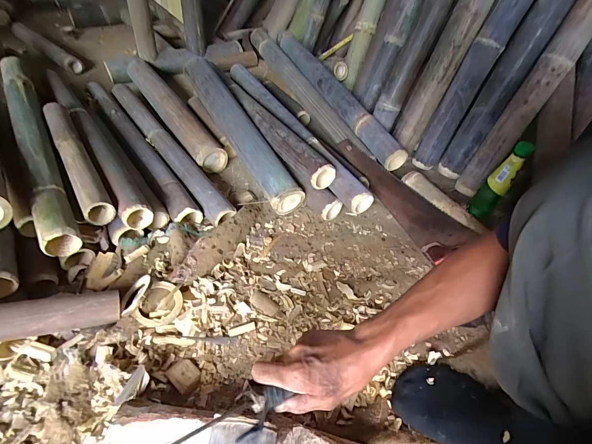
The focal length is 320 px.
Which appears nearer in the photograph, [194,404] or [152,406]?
[152,406]

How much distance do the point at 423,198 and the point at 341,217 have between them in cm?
19.7

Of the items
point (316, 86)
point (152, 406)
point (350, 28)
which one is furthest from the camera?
point (350, 28)

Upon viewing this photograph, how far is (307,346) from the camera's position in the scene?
38.6cm

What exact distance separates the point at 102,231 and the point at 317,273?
0.419 metres

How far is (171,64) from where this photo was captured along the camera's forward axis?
1.113 m

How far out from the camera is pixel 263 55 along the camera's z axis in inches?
42.46

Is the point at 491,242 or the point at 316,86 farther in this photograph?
the point at 316,86

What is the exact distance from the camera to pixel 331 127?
2.925 feet

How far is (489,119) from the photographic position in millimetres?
784

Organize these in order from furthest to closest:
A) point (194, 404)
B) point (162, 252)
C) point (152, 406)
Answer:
point (162, 252) > point (194, 404) > point (152, 406)

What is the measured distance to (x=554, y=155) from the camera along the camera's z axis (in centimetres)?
70.8

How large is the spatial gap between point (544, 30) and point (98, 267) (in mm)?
1009

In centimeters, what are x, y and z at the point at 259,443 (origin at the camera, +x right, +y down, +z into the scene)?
(-3.9, 23.8, 34.5)

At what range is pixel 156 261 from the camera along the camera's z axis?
2.001 feet

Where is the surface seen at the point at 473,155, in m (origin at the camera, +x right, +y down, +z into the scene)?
(0.454, -0.170, 0.823)

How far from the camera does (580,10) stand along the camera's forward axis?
62.3cm

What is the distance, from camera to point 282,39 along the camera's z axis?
40.58 inches

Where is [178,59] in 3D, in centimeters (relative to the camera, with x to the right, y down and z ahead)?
(-40.7, -56.6, 111.8)

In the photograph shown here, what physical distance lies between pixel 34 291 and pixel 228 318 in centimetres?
32.5

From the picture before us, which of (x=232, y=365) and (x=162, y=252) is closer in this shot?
(x=232, y=365)

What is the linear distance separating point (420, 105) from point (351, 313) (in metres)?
0.563

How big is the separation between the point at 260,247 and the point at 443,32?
66.0 centimetres
